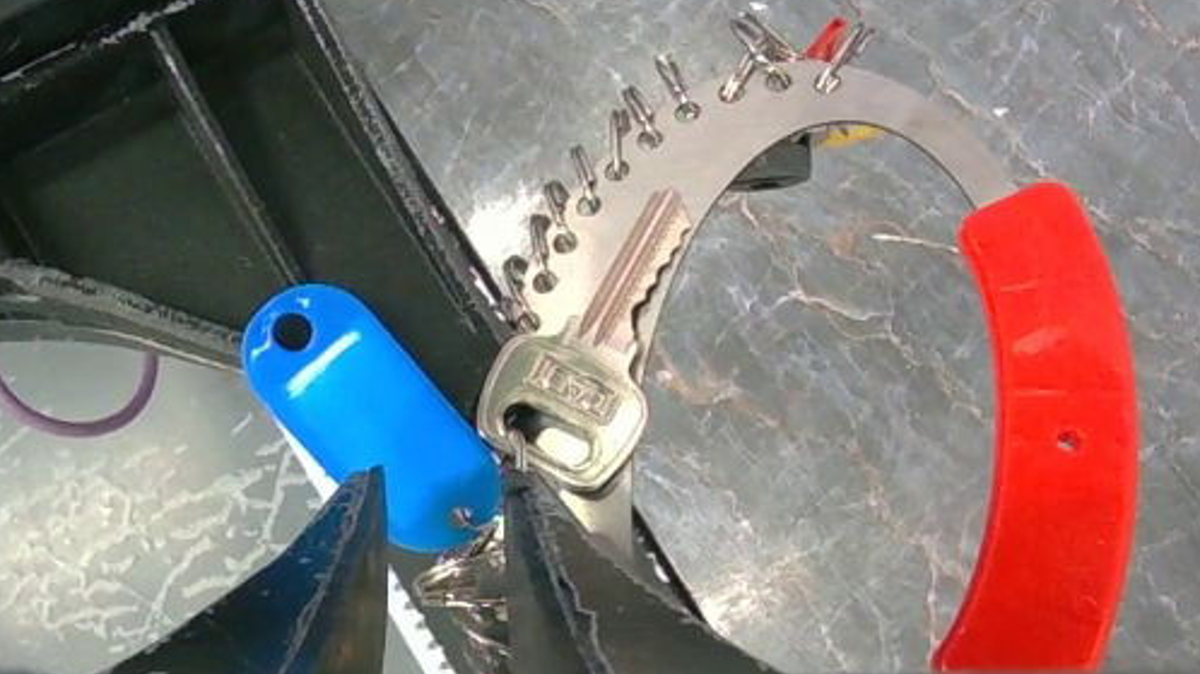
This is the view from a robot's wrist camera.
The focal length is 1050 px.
[request] Relative to the small silver key at (562, 417), tell me if the oblong blue plastic tag at (350, 395) is right or left in the image.
(1) left (2) right
[reply] 1
[request] For grasp planning: is the width of the oblong blue plastic tag at (350, 395) less than 8.7 millimeters?
(1) Yes (2) No
[reply] 2
